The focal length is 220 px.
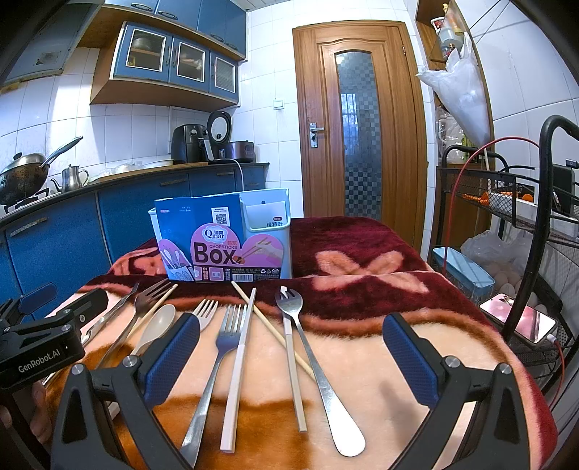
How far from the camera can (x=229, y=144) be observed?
1360 millimetres

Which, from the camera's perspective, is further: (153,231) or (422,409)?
(153,231)

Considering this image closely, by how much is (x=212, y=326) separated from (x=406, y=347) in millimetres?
172

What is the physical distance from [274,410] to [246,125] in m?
1.804

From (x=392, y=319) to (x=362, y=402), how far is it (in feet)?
0.211

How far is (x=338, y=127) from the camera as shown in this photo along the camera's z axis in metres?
1.289

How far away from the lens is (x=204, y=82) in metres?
1.060

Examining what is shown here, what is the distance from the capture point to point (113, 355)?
0.141m

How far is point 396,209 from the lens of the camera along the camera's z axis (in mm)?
1357

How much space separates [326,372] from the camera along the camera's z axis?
14.1 centimetres

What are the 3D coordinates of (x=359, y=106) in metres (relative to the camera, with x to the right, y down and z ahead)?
(0.460, -0.958, 1.188)

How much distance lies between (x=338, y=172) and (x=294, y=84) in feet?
2.482

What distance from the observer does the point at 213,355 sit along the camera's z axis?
0.160 metres

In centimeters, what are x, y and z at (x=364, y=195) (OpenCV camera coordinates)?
(50.1, -37.7, 140.6)

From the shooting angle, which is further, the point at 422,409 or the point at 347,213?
the point at 347,213

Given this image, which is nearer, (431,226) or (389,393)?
(389,393)

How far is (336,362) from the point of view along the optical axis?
149 millimetres

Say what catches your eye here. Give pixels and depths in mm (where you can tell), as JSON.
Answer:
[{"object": "wooden door", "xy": [362, 126], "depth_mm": 1241}, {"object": "long metal spork", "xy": [311, 354], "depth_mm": 153}, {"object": "pink phone", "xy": [520, 321]}, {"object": "black wire rack", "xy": [507, 202]}, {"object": "white chopstick", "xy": [238, 361], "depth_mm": 148}, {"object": "steel fork", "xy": [224, 336], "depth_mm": 181}]
